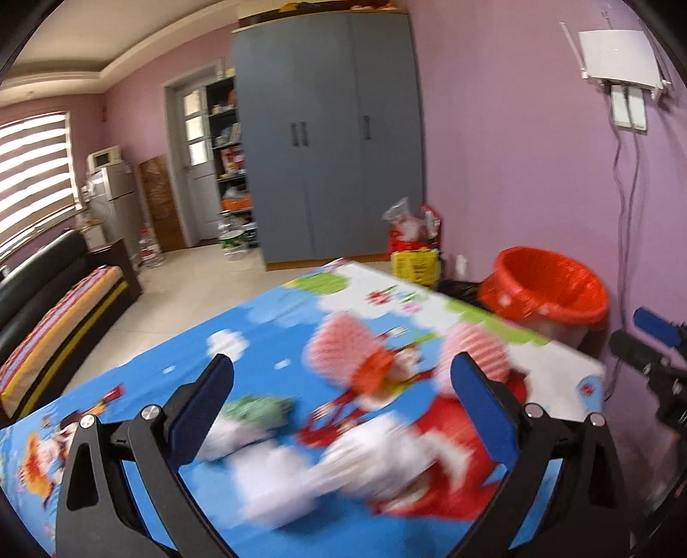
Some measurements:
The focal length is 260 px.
- Where along the depth axis is the blue-grey wardrobe @ column 335, row 142, counting from the camera? No need to be exact. Don't use digits.
- five feet
- For this image, determine the depth of the surface at column 533, row 354. No need to be exact. Don't use digits.
- one foot
- Which of the surface at column 431, row 250 or the cartoon tablecloth @ column 258, row 335 is the shorter distance from the camera?
- the cartoon tablecloth @ column 258, row 335
- So how far is the blue-grey wardrobe @ column 335, row 142 from the cartoon tablecloth @ column 258, row 335? No need to be exact. Don't use digits.
- five feet
- The surface at column 389, row 151 — depth? No need to be exact. Don't use digits.
- five feet
